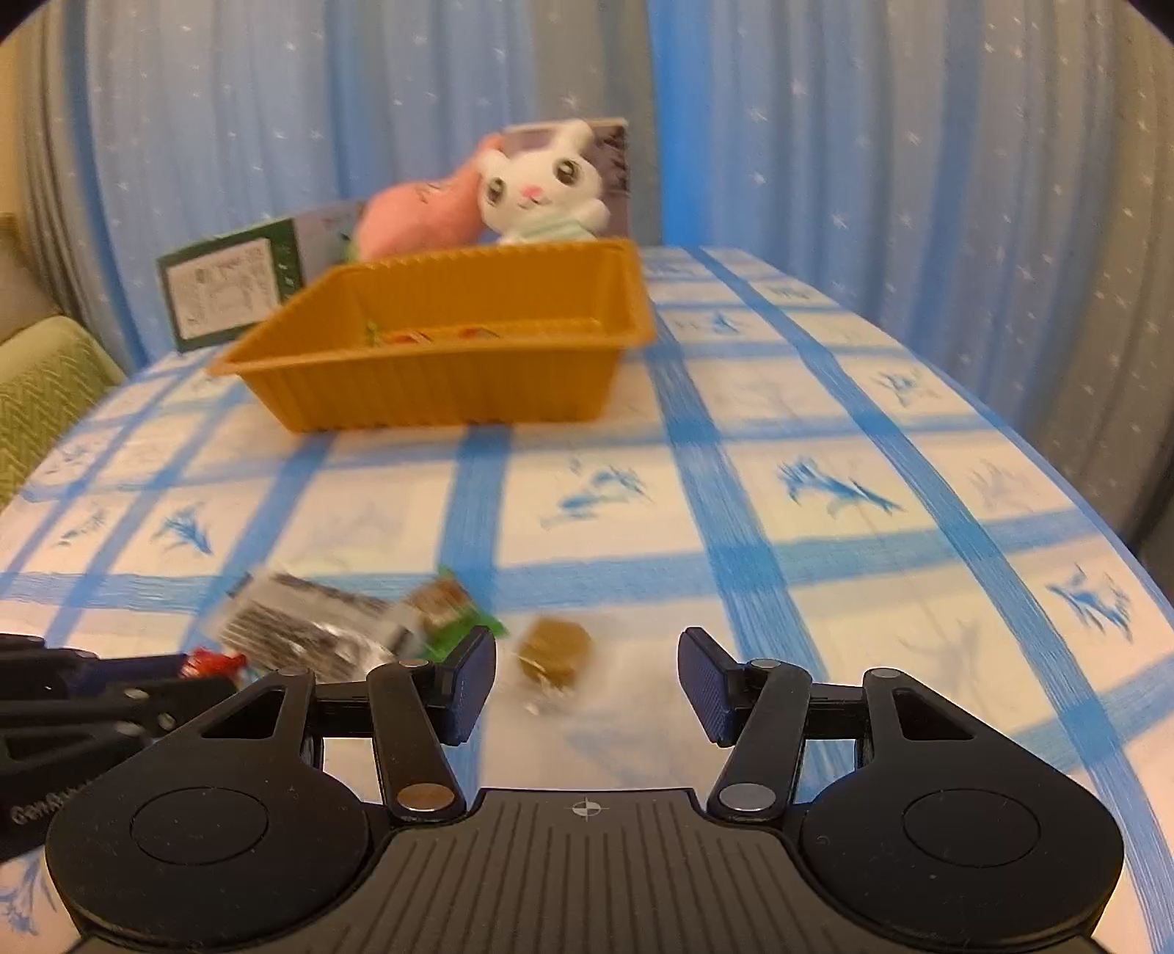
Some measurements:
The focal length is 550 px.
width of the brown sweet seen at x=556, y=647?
2.3 centimetres
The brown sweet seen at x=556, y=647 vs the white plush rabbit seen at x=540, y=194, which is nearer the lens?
the brown sweet
